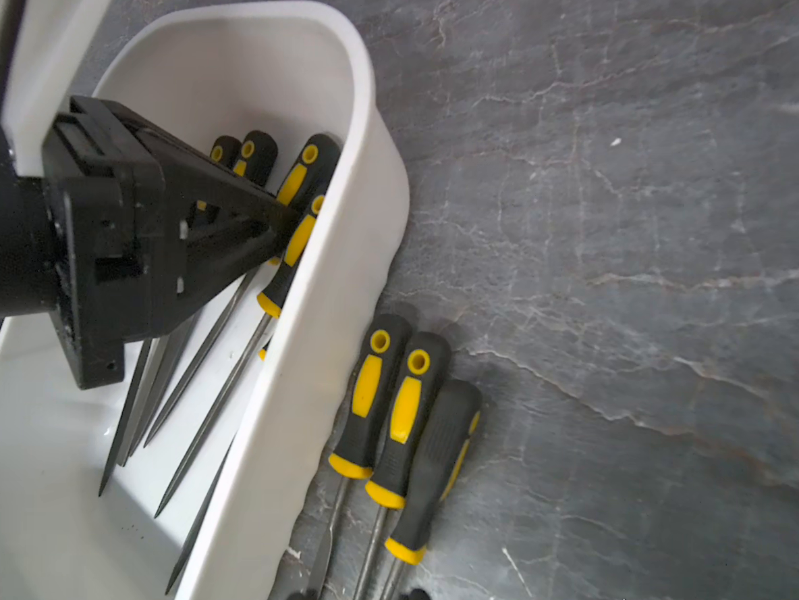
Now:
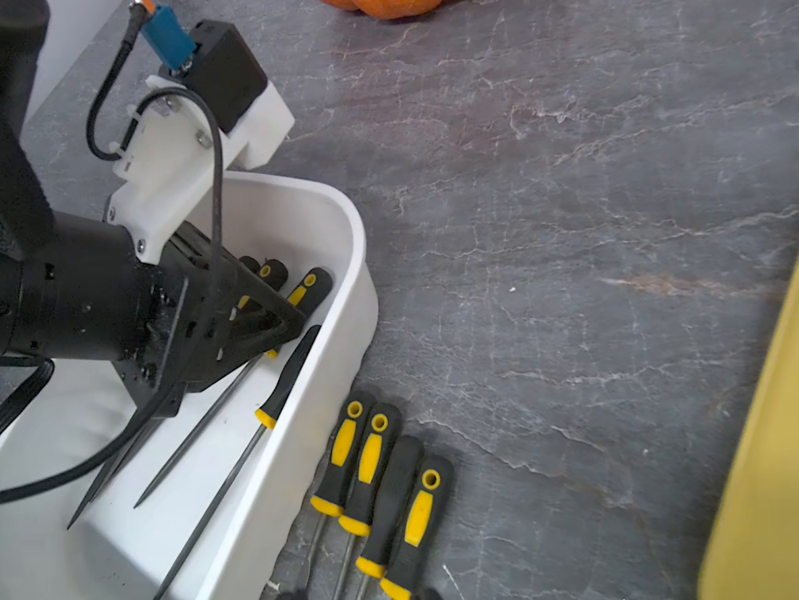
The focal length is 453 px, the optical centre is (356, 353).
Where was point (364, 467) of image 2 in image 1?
[397, 421]
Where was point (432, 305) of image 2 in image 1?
[488, 180]
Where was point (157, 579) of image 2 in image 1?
[178, 537]
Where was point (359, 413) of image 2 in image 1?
[386, 347]
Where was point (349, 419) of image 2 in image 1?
[374, 355]
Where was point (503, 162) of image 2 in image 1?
out of view
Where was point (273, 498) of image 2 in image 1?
[270, 474]
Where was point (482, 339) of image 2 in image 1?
[563, 227]
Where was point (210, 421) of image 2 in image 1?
[208, 356]
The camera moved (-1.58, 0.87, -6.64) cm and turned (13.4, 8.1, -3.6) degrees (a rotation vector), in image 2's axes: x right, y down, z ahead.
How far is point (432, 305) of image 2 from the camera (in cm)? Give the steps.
In image 1: (488, 180)
Lens distortion: small, but non-square pixels can throw off triangulation
Depth by eye: about 26.3 cm
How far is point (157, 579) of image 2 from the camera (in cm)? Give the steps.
In image 1: (178, 537)
Lens distortion: small, but non-square pixels can throw off triangulation
Depth by eye: about 24.9 cm
